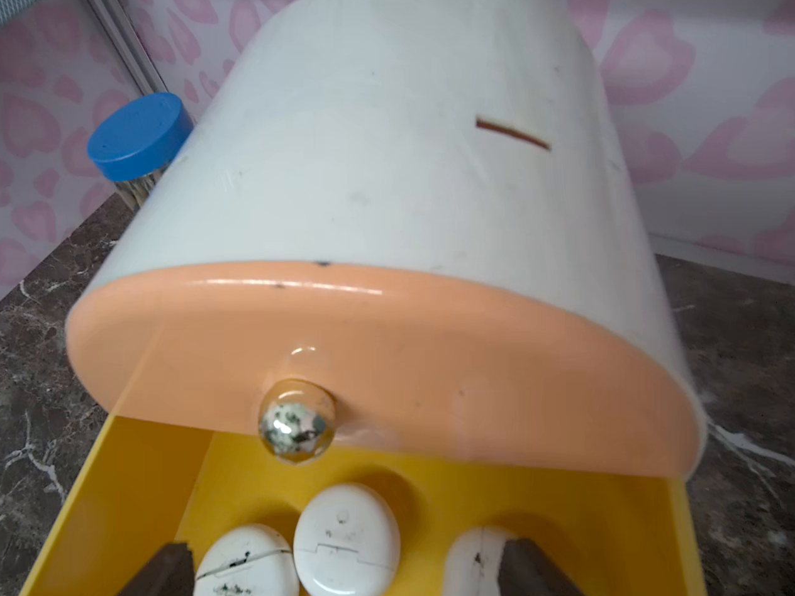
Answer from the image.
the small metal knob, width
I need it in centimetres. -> 2.1 cm
